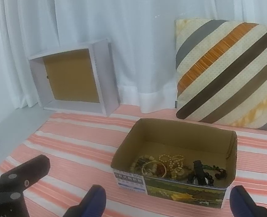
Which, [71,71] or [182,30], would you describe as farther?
[71,71]

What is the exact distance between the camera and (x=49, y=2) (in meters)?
0.745

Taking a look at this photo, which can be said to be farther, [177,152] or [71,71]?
[71,71]

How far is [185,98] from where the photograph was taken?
665 mm

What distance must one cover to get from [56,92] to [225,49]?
90.4 cm

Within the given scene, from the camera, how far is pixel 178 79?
673mm

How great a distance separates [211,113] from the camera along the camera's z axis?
631 millimetres

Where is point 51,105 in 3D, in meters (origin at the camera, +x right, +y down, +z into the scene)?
(-0.469, -0.026, 1.013)

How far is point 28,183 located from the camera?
120 mm

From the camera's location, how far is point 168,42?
666mm

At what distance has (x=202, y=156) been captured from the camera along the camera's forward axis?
516mm

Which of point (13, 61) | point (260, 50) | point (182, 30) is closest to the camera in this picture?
point (260, 50)

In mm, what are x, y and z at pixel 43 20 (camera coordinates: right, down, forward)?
(-474, -455, 813)

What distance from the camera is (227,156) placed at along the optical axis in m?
0.477

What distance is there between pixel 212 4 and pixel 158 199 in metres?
0.649

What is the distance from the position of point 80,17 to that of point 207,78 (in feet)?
2.008

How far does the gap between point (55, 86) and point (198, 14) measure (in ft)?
2.692
